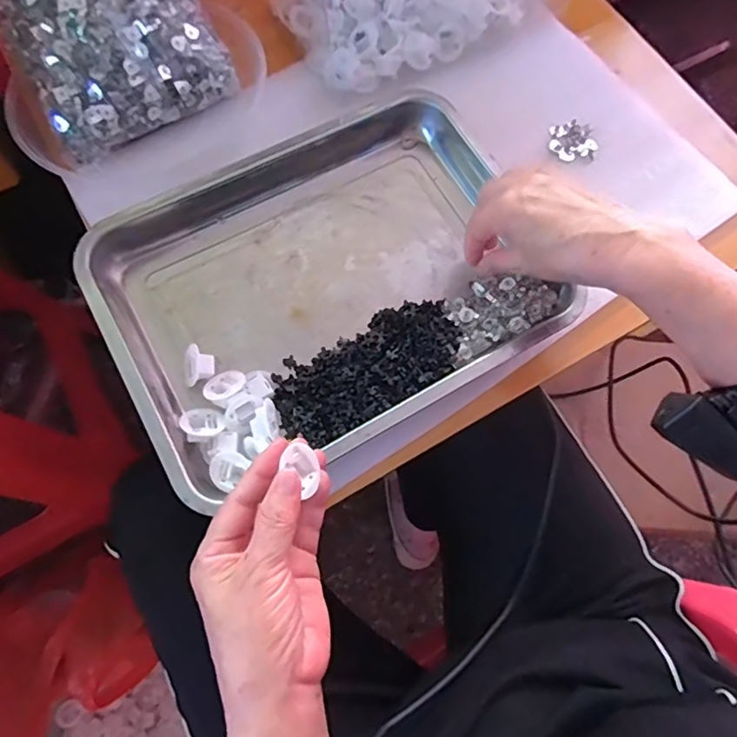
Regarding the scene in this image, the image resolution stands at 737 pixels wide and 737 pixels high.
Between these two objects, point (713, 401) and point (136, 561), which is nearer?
point (713, 401)

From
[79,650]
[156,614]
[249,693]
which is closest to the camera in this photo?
[249,693]

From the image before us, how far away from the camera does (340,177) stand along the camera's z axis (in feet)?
1.68

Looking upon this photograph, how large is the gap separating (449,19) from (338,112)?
0.477 feet

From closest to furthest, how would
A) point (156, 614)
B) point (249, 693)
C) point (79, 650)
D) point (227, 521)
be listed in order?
point (249, 693)
point (227, 521)
point (156, 614)
point (79, 650)

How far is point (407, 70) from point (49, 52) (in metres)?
0.33

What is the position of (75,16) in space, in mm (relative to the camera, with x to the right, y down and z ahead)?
(-259, -311, 463)

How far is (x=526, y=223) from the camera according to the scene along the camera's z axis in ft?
1.22

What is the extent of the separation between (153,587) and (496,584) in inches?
12.67

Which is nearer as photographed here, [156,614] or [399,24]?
[156,614]

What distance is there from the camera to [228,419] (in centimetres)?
41.6

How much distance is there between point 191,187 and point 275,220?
0.08 meters

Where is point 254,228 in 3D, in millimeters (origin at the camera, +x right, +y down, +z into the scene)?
(-107, -131, 490)

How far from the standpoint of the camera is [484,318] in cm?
46.5

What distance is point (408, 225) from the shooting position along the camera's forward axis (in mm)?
498

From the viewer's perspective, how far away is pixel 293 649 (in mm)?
279

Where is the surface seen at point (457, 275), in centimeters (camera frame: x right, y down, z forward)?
(8.2, -8.5, 48.2)

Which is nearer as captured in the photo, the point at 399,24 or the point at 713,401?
the point at 713,401

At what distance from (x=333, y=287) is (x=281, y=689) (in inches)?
12.39

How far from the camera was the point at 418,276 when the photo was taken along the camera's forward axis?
48.3 centimetres

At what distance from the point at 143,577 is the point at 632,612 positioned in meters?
0.40

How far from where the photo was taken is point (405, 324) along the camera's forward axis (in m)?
0.46

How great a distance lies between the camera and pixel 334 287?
47.4 cm
